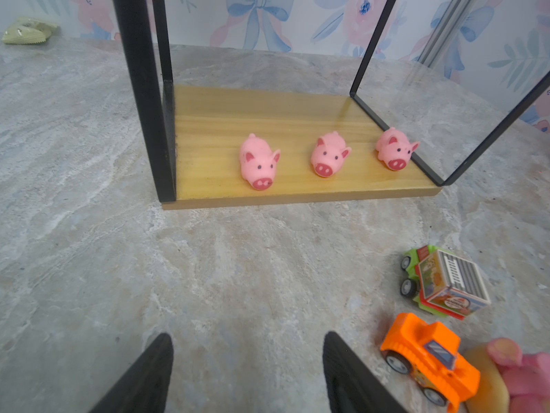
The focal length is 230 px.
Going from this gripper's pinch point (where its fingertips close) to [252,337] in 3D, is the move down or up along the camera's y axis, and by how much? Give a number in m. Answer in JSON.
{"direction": "down", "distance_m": 0.022}

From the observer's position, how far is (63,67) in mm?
289

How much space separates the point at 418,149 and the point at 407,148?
0.337 ft

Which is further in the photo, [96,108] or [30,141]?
[96,108]

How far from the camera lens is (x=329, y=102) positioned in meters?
0.36

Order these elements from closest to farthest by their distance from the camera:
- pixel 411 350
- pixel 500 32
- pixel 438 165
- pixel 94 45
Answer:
1. pixel 411 350
2. pixel 438 165
3. pixel 94 45
4. pixel 500 32

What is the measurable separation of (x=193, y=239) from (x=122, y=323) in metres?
0.07

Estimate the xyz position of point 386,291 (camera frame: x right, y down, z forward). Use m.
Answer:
(0.082, 0.060, 0.185)

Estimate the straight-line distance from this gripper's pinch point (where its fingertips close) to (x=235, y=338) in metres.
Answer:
0.05

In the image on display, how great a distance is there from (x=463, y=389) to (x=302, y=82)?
0.42 metres

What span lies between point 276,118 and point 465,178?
0.25 m

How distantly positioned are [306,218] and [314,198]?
2.3cm

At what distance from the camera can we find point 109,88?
0.28 meters

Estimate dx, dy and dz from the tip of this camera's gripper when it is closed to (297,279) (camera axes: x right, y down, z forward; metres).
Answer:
(0.027, -0.002, 0.080)

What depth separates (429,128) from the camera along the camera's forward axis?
401mm

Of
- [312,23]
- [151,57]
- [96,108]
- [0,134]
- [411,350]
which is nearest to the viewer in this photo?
[151,57]

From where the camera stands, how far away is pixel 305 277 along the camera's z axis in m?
0.17

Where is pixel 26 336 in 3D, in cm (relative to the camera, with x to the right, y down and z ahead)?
(-13.5, 6.6, 11.0)

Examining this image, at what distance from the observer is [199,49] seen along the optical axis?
429mm

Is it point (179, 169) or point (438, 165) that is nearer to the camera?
point (179, 169)

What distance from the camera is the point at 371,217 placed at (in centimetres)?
23.5

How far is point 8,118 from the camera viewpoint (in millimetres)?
207

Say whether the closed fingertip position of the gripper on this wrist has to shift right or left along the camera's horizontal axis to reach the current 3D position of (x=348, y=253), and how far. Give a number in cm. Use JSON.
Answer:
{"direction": "right", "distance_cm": 7.1}

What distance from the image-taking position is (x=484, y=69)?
0.62 metres

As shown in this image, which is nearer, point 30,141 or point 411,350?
point 411,350

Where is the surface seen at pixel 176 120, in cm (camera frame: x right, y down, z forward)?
(-11.0, -8.9, 24.8)

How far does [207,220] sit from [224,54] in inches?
15.08
